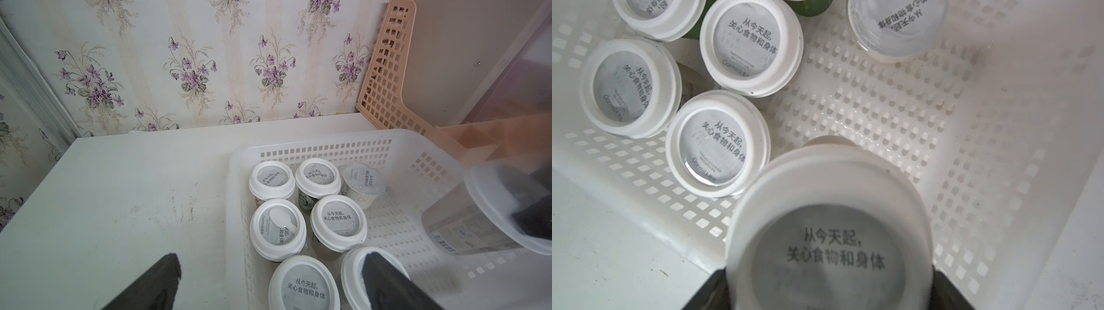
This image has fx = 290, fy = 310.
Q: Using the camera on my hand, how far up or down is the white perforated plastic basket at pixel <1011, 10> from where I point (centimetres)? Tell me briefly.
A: Shift 5.8 centimetres up to line up.
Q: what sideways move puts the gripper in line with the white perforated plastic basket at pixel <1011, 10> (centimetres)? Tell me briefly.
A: It's 14.3 centimetres right.
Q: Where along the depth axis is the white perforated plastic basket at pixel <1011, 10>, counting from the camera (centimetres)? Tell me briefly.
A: Close to 22.3 centimetres.
